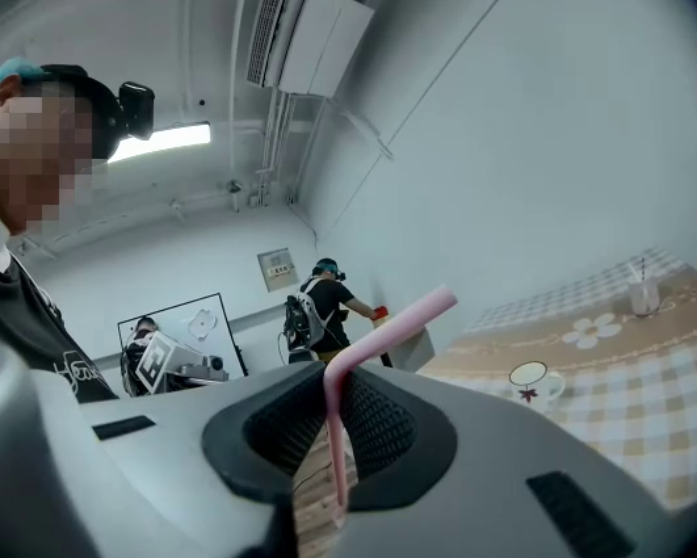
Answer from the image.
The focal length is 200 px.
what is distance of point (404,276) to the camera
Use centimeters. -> From the viewpoint of this photo, point (404,276) is 172.0 cm away.
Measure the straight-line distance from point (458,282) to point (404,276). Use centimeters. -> From point (458,282) to point (404,276) it is 50.7 cm.
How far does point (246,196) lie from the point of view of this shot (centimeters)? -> Along the camera's viewing axis, point (246,196) is 255.4 cm out.
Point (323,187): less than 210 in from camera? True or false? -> True
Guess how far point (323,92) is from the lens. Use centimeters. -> The depth of point (323,92) is 134.1 cm.
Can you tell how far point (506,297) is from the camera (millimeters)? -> The camera is separated from point (506,297) by 1020 mm.
